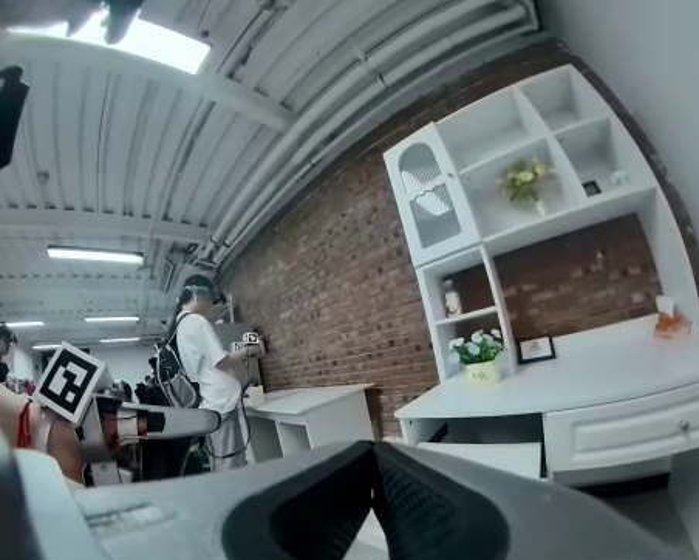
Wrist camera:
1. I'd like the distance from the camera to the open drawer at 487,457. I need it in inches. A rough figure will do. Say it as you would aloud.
sixteen inches
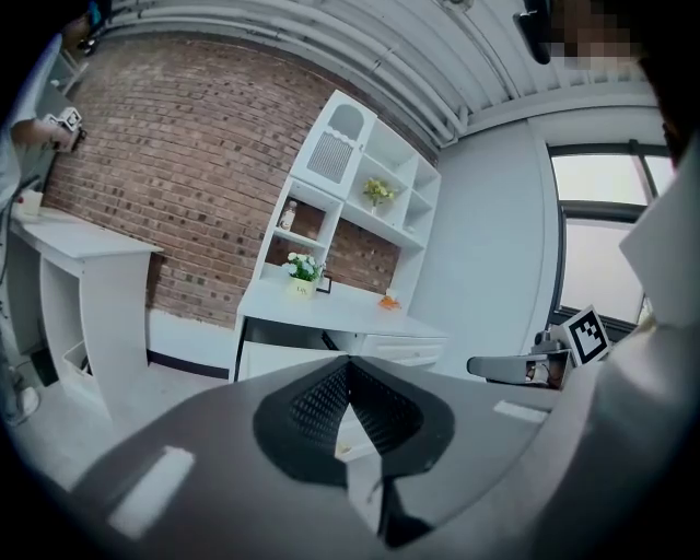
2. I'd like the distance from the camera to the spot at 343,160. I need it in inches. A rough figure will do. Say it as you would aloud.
thirty inches
